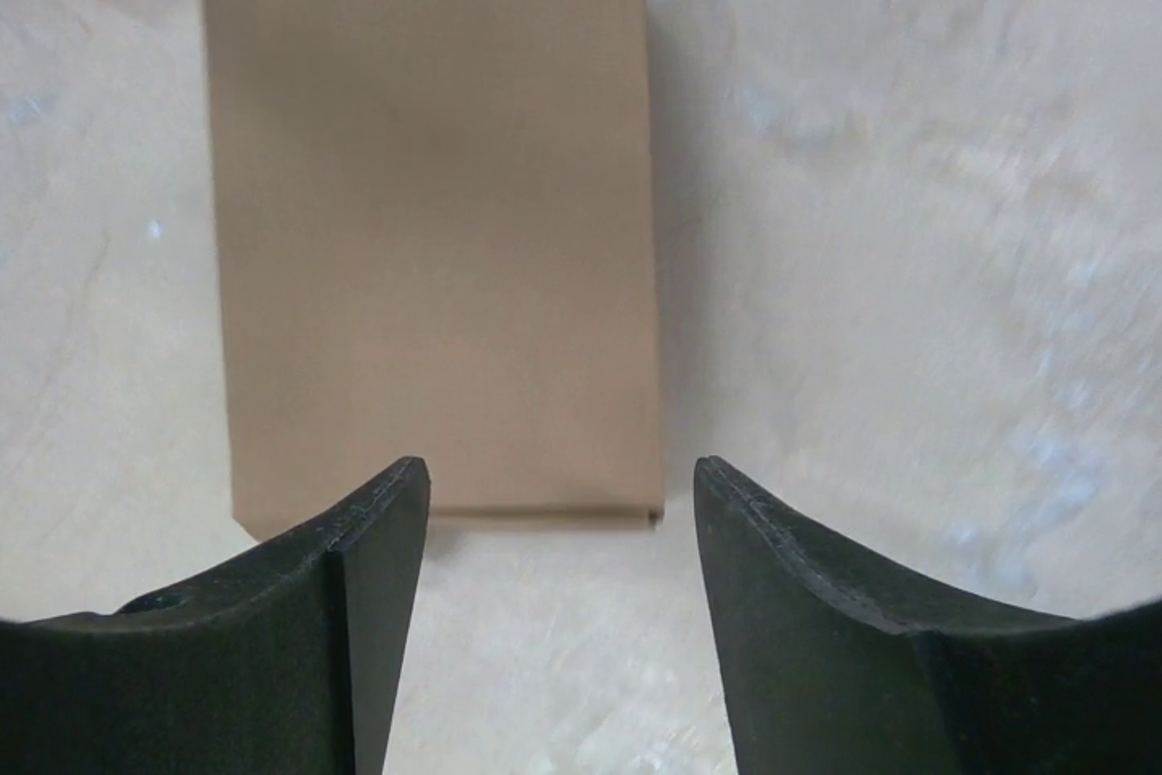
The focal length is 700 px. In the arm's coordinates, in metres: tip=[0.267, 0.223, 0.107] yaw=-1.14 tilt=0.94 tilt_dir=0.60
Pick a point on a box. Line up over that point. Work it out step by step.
Box: at (434, 242)
Spot straight below the gripper: (604, 456)
Error right in the image ≈ -0.051 m
Error up in the image ≈ 0.064 m
Image right, in the arm's axes = (cos(yaw), sin(yaw)) = (cos(-1.14), sin(-1.14)) = (0.418, -0.909)
Image up, in the arm's axes = (-sin(yaw), cos(yaw)) = (0.909, 0.418)
Move = error right · image right + error up · image up = -0.051 · (0.418, -0.909) + 0.064 · (0.909, 0.418) = (0.037, 0.073) m
Goal = tip + move = (0.267, 0.223) + (0.037, 0.073) = (0.304, 0.296) m
Length of the move = √(0.037² + 0.073²) = 0.082 m
Lined up before the move (within 0.02 m)? 0.082 ≥ 0.02, so no
